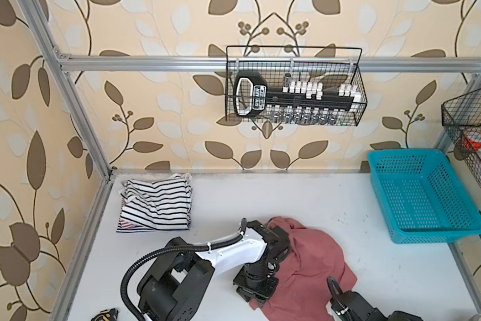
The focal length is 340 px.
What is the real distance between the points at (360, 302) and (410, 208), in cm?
58.8
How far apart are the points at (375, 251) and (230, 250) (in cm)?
61.8
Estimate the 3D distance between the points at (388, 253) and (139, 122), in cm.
89.9
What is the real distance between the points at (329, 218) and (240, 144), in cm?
39.4
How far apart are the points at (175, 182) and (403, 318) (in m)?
0.756
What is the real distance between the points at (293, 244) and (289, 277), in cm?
9.4
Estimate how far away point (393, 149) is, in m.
1.196
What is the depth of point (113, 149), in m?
1.196
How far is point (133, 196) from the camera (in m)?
1.032
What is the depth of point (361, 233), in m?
1.071
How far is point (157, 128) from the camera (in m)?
1.119
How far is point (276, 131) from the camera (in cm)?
113.3
